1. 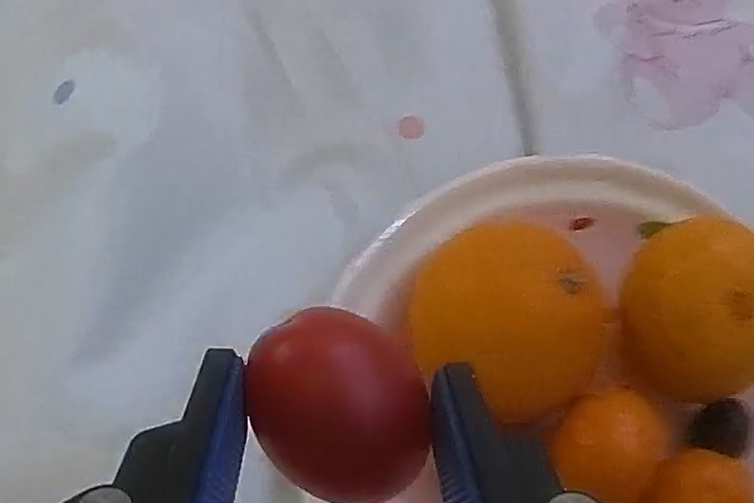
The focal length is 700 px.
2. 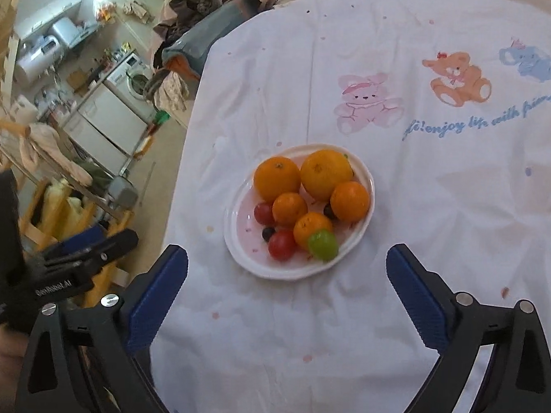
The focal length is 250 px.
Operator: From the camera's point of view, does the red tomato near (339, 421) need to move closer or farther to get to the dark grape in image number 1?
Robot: farther
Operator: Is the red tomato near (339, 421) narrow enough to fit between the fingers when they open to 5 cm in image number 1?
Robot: Yes
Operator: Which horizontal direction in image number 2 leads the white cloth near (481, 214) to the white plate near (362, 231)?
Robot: left
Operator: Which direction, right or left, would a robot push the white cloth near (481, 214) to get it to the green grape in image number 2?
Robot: left
